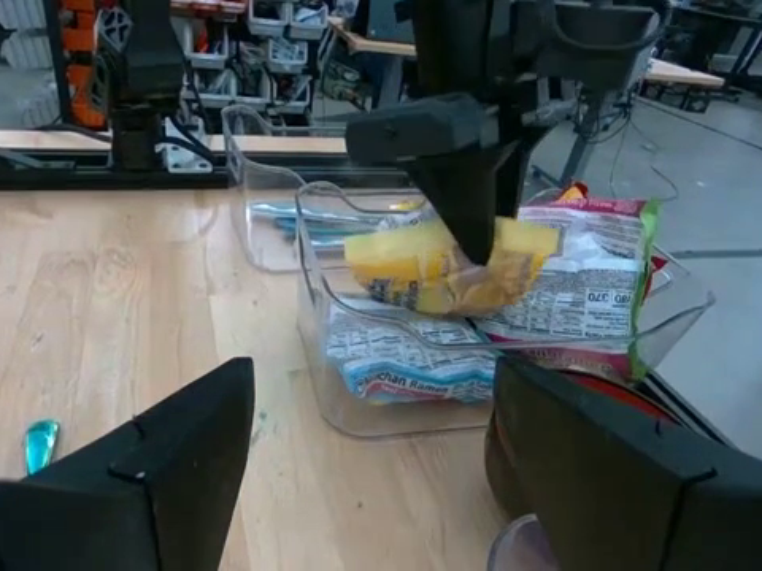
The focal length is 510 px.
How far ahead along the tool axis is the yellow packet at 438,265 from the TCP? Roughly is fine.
Looks like 20 centimeters.
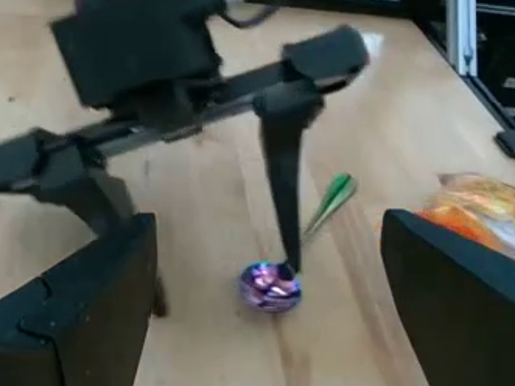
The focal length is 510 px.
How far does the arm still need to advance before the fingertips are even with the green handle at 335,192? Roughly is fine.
Around 19 centimeters forward.
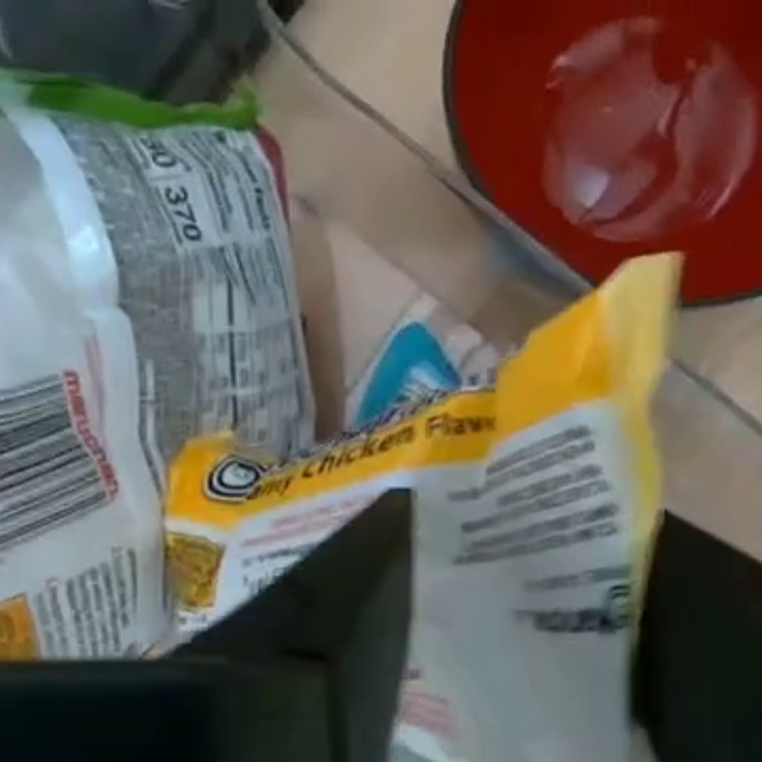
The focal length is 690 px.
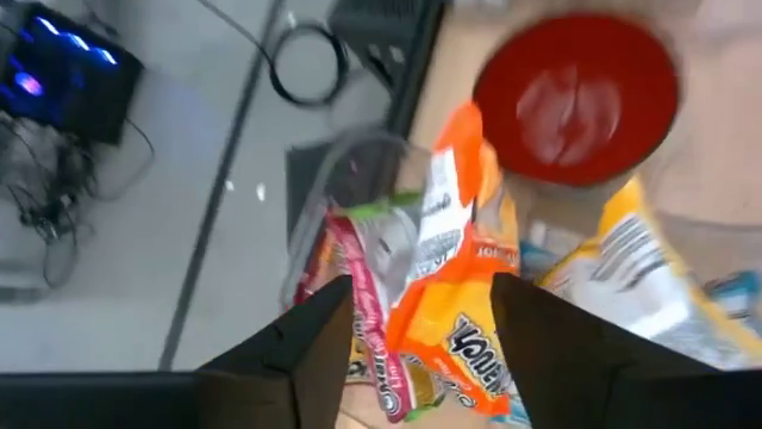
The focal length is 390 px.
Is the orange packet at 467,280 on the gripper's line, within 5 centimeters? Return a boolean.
True
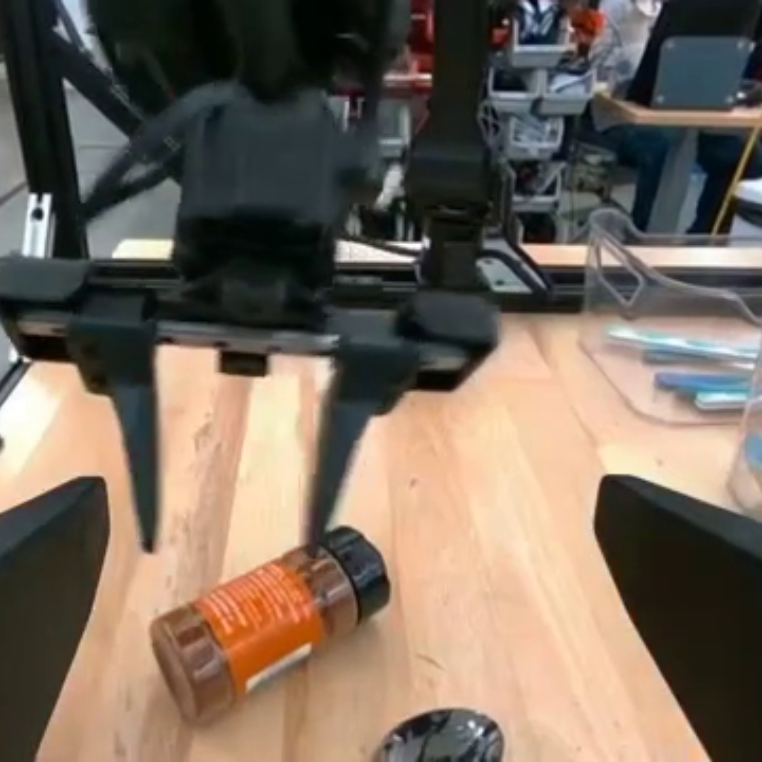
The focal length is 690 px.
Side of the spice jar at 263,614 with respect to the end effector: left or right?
I'm going with left.
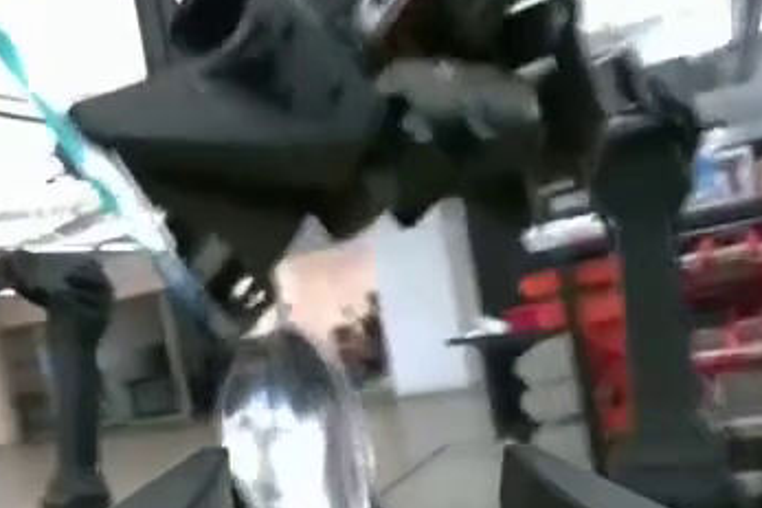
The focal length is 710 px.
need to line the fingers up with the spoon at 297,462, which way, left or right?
Easy: left.
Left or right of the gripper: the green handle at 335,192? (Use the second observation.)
The answer is right.
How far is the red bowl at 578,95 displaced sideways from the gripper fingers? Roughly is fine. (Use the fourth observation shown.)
Estimate: 12 centimeters right.
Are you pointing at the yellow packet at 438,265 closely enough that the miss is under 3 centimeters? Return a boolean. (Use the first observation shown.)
False
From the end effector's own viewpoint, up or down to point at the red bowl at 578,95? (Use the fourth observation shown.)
It's up.
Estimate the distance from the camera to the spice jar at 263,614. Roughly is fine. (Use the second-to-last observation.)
Close to 28 centimeters.
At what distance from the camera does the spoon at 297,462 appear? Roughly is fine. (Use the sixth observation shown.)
Approximately 15 centimeters.
